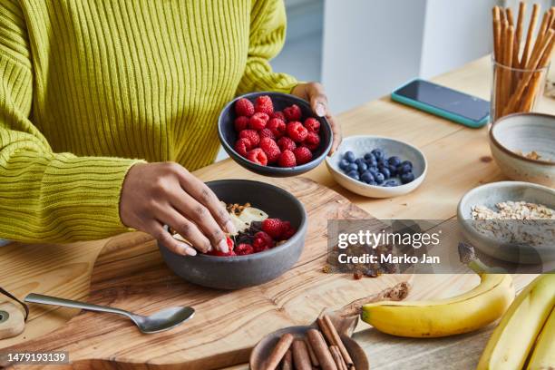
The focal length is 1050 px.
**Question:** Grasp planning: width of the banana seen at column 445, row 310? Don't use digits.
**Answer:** Four centimetres.

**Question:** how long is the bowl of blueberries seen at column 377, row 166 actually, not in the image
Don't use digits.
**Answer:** Thirteen centimetres.

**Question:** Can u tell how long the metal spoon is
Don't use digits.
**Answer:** Seventeen centimetres.

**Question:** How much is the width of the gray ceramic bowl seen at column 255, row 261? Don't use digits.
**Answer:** Fourteen centimetres.

